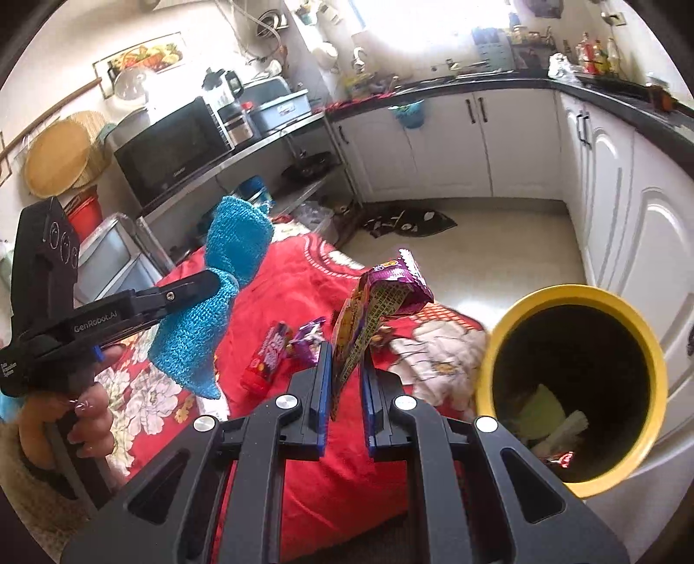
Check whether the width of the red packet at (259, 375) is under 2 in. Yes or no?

Yes.

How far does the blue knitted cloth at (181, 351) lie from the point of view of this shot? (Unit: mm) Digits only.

137

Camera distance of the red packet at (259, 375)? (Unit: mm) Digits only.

265

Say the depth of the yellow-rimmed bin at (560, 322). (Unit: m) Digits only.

0.281

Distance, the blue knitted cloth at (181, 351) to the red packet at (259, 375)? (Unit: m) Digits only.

0.140

